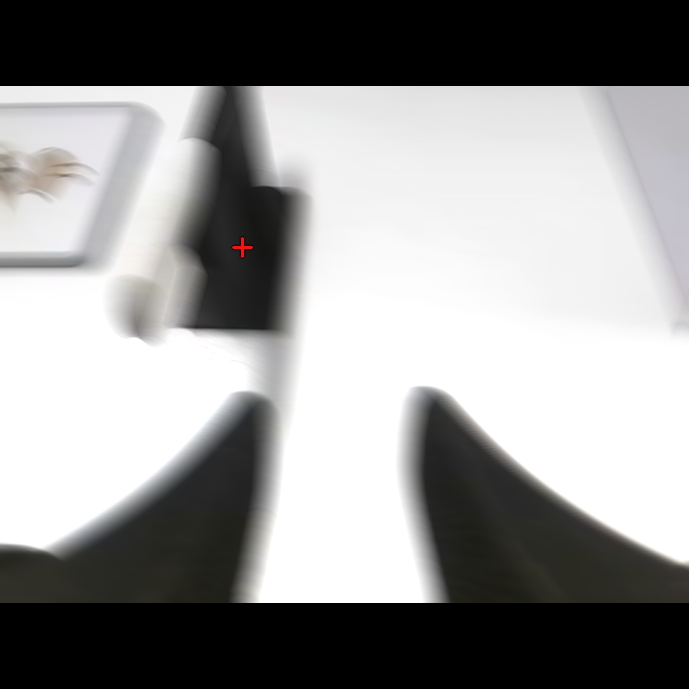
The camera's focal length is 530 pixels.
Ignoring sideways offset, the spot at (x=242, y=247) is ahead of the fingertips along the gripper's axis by 0.285 m.
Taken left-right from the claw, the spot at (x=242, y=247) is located 0.068 m to the left.
